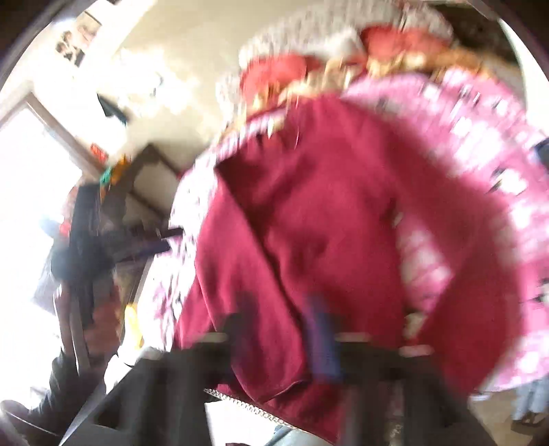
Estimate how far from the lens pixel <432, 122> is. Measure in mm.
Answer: 209 mm
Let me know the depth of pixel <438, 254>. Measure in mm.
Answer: 159 mm
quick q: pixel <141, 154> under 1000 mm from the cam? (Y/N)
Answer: N
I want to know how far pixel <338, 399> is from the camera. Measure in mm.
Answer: 133 mm
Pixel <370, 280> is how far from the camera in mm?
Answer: 180 mm
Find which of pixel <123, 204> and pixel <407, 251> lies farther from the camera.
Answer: Pixel <123, 204>
